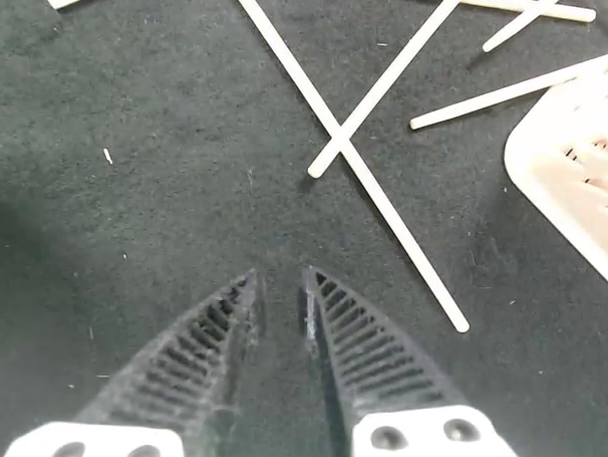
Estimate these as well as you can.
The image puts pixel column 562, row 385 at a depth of 0.220 m.
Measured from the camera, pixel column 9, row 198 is 0.173 m away.
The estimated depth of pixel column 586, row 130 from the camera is 0.179 m.
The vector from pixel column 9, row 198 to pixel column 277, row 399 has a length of 0.131 m.
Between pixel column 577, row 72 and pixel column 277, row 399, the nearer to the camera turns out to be pixel column 277, row 399.
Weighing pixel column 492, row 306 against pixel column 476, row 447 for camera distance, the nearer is pixel column 476, row 447.
